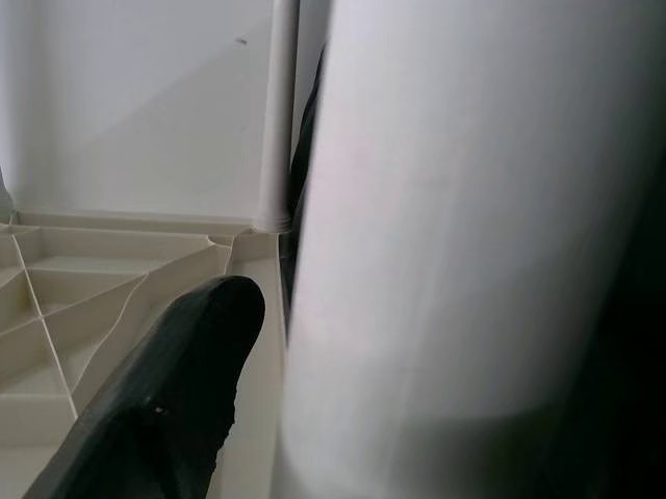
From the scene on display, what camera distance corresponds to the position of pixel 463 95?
6.2cm

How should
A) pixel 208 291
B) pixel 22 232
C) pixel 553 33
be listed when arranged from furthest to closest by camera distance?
pixel 22 232
pixel 208 291
pixel 553 33

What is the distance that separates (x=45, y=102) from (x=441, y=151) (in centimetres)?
52.4

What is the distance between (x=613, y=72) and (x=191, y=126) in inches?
19.09

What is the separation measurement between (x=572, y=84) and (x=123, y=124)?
50.5 centimetres

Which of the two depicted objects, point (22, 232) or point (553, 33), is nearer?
point (553, 33)

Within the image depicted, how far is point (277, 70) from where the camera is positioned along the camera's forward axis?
18.69 inches

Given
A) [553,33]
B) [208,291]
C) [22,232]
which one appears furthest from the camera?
[22,232]

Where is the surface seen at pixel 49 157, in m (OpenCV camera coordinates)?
(-0.315, -0.096, 0.467)

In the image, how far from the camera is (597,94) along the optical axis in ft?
0.203

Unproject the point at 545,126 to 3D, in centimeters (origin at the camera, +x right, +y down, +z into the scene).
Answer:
(3.1, -1.7, 6.2)

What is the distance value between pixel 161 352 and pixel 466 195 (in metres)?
0.053

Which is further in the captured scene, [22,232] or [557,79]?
[22,232]

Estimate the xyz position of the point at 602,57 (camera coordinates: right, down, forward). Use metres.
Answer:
(0.039, -0.027, 0.060)

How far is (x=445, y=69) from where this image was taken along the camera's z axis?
0.062 metres

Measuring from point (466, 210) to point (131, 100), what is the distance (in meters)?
0.495

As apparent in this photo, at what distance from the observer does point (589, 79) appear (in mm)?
61

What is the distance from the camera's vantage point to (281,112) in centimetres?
48.2

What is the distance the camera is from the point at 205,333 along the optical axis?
71mm

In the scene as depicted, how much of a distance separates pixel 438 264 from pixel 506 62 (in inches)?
1.21

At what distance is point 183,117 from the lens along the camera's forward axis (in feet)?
1.585

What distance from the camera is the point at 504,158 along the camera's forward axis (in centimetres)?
6.3
